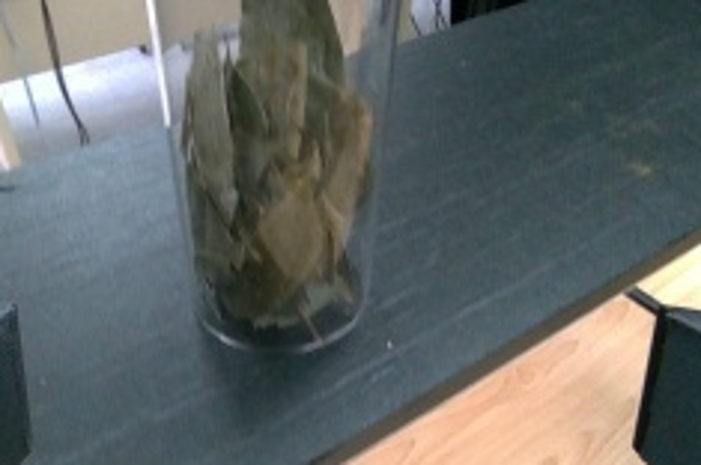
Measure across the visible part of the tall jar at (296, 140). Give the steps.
Physical span: about 6.2 cm
Edges: (171, 140), (380, 140)
Span in the image = 380 - 171 = 209 px
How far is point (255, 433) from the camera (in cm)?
19.8
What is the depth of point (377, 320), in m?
0.230
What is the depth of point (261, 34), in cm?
16.0
